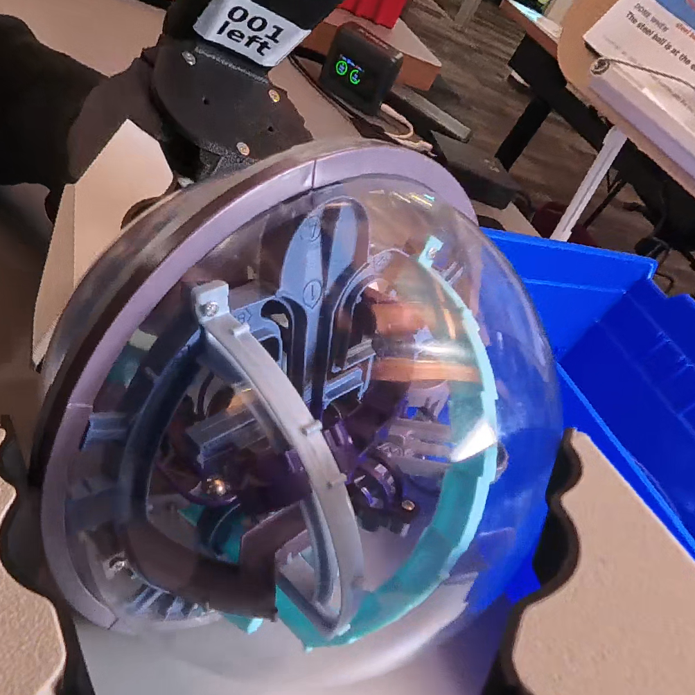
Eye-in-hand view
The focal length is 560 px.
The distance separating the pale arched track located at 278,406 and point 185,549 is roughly 1.6 inches.
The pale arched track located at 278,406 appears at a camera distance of 4.3 inches.
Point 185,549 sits 4.5 inches from the camera.
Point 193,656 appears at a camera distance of 4.9 inches.
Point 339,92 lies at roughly 27.7 inches from the camera.
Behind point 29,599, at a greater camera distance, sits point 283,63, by 25.1 inches.
